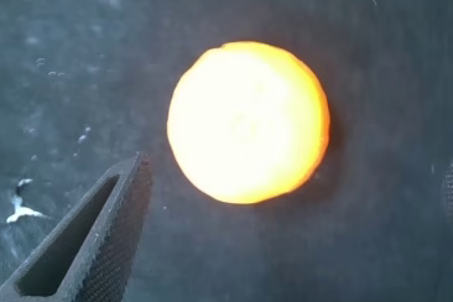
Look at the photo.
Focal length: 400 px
Input: What's the minimum gripper opening that fits around the orange (mm)? Roughly is fine.
Output: Width-wise, the orange comes in at 70 mm.
Input: the depth at the orange (mm)? Roughly is fine.
Output: The z-distance from the camera to the orange is 165 mm.
